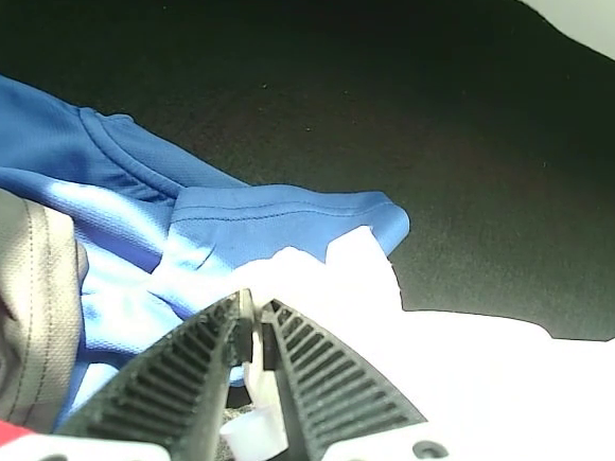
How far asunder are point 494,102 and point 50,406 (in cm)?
26.2

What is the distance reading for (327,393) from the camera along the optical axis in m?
0.092

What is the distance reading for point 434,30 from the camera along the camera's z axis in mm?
294

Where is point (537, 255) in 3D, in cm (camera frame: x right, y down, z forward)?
(11.4, 1.3, 24.3)

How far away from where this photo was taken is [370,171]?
25.2cm

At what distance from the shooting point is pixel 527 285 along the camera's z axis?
0.237 metres

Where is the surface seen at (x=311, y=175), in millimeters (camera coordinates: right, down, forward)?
(2, -28, 247)

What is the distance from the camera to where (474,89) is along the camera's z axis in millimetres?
280

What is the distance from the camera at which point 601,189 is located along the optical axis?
26.1 cm

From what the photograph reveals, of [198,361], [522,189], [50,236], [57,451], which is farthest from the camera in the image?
[522,189]

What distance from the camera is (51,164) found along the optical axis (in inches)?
8.36

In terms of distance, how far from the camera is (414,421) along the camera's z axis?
3.35 inches

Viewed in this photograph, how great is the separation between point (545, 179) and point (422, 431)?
21.9 centimetres

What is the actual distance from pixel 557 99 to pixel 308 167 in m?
0.155

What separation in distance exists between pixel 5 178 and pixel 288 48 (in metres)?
0.162

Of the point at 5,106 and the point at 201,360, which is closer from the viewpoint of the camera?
the point at 201,360

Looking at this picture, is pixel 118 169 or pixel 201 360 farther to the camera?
pixel 118 169

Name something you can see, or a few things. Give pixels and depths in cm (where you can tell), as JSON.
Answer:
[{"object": "white shirt", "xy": [477, 394]}, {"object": "blue shirt", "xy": [128, 192], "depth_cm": 22.1}, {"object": "grey shirt", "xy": [11, 299]}]
